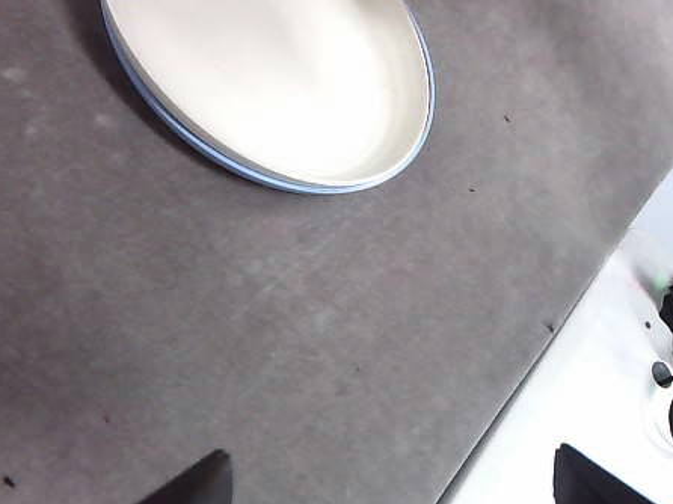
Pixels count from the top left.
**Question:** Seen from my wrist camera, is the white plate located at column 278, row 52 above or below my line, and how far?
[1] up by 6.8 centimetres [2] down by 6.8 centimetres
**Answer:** [1] up by 6.8 centimetres

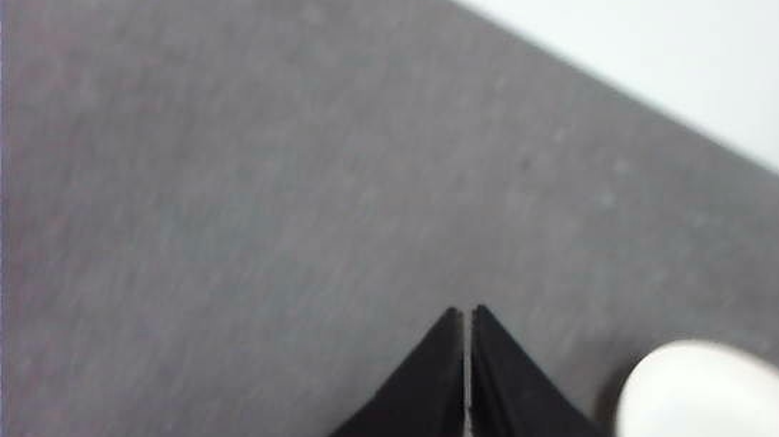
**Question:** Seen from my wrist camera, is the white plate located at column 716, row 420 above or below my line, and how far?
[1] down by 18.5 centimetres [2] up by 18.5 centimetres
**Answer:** [1] down by 18.5 centimetres

